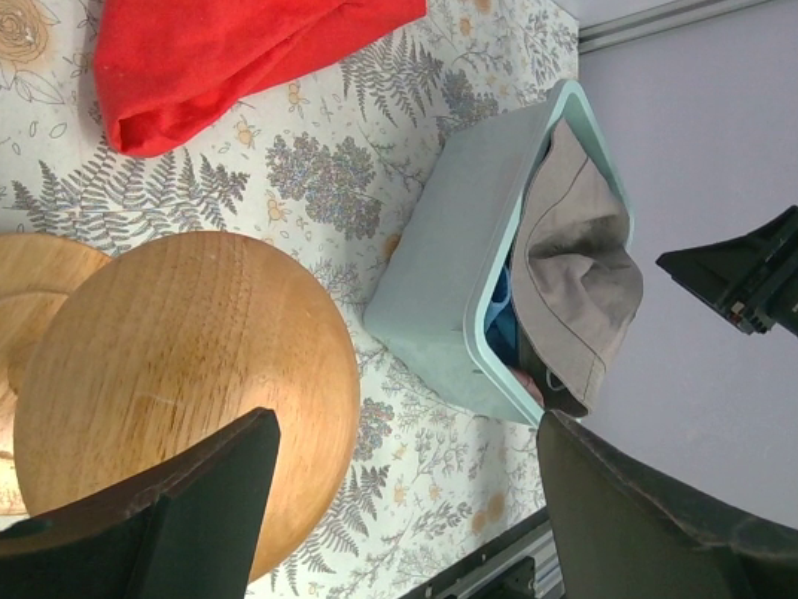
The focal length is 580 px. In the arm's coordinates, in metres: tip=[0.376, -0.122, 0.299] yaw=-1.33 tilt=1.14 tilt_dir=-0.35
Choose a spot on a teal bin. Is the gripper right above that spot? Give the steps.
Teal bin: at (426, 307)
Where the gripper would land: (274, 397)
Offset right in the picture ≈ 0.262 m
Offset up in the picture ≈ 0.039 m
Picture right, in the arm's axes = (cos(yaw), sin(yaw)) = (cos(-1.33), sin(-1.33)) = (0.238, -0.971)
Picture up, in the arm's axes = (-sin(yaw), cos(yaw)) = (0.971, 0.238)
Move = offset right × picture right + offset up × picture up = 0.262 × (0.238, -0.971) + 0.039 × (0.971, 0.238) = (0.100, -0.245) m
Goal = tip + move = (0.376, -0.122) + (0.100, -0.245) = (0.476, -0.367) m
Distance to move = √(0.100² + (-0.245)²) = 0.265 m
Lined up (within 0.02 m)? 0.265 ≥ 0.02, so no
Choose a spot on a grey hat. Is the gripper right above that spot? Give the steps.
Grey hat: at (575, 280)
Where the gripper would land: (274, 397)
Offset right in the picture ≈ 0.388 m
Offset up in the picture ≈ 0.065 m
Picture right, in the arm's axes = (cos(yaw), sin(yaw)) = (cos(-1.33), sin(-1.33)) = (0.238, -0.971)
Picture up, in the arm's axes = (-sin(yaw), cos(yaw)) = (0.971, 0.238)
Move = offset right × picture right + offset up × picture up = 0.388 × (0.238, -0.971) + 0.065 × (0.971, 0.238) = (0.155, -0.361) m
Goal = tip + move = (0.376, -0.122) + (0.155, -0.361) = (0.531, -0.483) m
Distance to move = √(0.155² + (-0.361)²) = 0.393 m
Lined up (within 0.02 m)? 0.393 ≥ 0.02, so no
